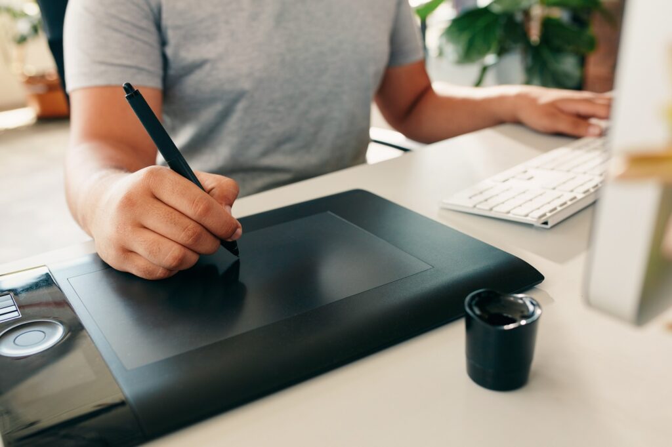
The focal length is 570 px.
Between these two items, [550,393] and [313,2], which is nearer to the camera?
[550,393]

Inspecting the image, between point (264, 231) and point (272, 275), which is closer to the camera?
point (272, 275)

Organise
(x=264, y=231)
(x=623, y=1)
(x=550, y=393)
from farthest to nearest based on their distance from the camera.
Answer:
(x=623, y=1), (x=264, y=231), (x=550, y=393)

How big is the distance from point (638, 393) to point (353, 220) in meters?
0.34

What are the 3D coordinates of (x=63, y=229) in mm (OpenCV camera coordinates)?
(-1205, 25, 2529)

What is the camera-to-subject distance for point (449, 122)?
3.72 ft

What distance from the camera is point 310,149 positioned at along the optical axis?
1.07m

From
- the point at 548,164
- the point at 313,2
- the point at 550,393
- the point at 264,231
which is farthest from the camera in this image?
the point at 313,2

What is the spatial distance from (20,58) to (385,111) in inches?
175

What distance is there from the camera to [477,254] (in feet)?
1.77

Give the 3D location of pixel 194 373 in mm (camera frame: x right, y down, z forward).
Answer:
(-97, 103, 390)

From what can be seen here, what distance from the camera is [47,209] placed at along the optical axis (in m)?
2.78

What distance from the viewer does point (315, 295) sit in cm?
48

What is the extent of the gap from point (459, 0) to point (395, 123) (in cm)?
169

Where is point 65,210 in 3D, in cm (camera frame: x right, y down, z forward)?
(-130, -6, 275)

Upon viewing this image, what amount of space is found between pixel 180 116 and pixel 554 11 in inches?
77.5

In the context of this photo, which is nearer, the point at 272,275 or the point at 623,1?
the point at 272,275

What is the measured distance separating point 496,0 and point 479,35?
0.41 feet

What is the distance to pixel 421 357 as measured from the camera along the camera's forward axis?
1.41 ft

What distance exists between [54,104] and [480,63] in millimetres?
3317

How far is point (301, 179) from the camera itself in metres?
1.05

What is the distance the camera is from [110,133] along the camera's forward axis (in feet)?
2.76

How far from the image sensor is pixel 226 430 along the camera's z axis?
37 cm
